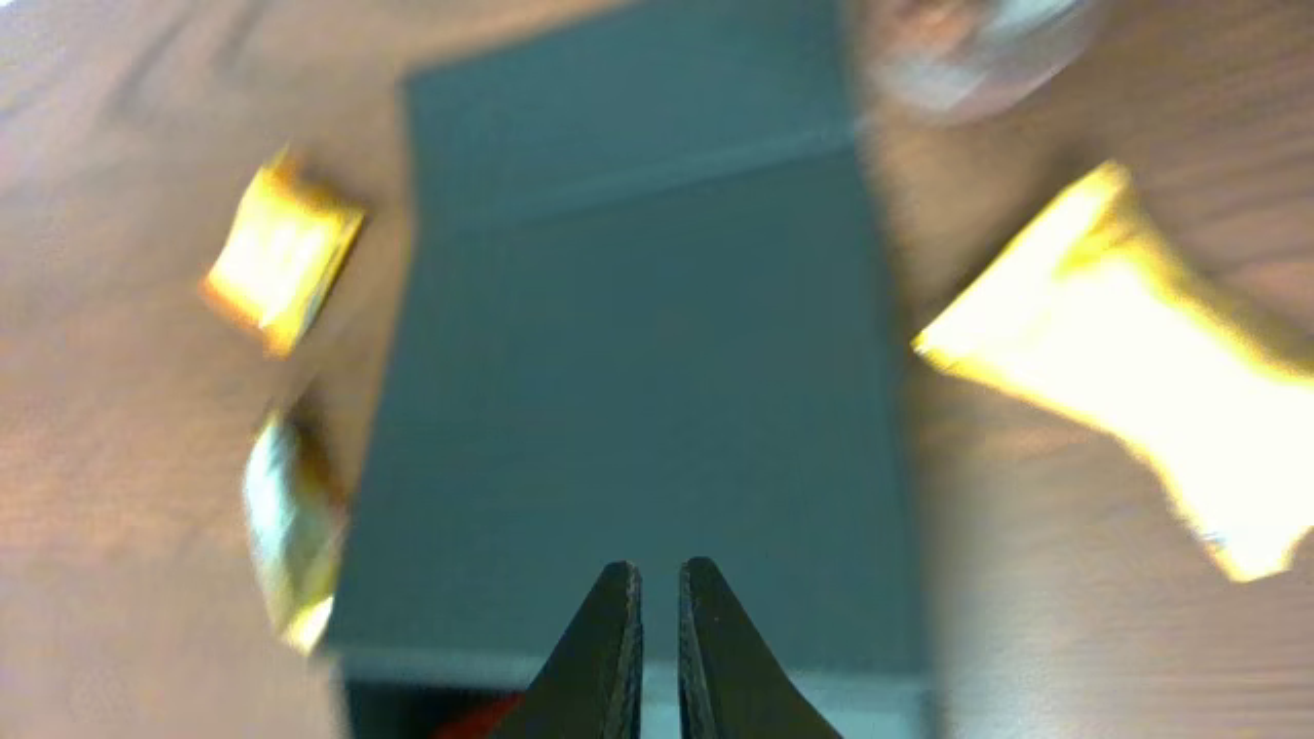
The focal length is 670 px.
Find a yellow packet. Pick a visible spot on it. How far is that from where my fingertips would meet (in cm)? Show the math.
Where the fingertips would meet: at (649, 611), depth ~ 9.5 cm
Yellow packet: at (272, 276), depth ~ 31.3 cm
Ahead = object depth - fingertip depth = 31.3 - 9.5 = 21.8 cm
Right of the fingertips ~ -17.9 cm
Down from the fingertips ~ -7.8 cm
Total distance = sqrt(ahead**2 + right**2 + down**2) = sqrt(21.8**2 + (-17.9)**2 + (-7.8)**2) = 29.3 cm
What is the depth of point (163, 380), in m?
0.376
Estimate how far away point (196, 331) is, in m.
0.366
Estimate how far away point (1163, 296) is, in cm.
18.7
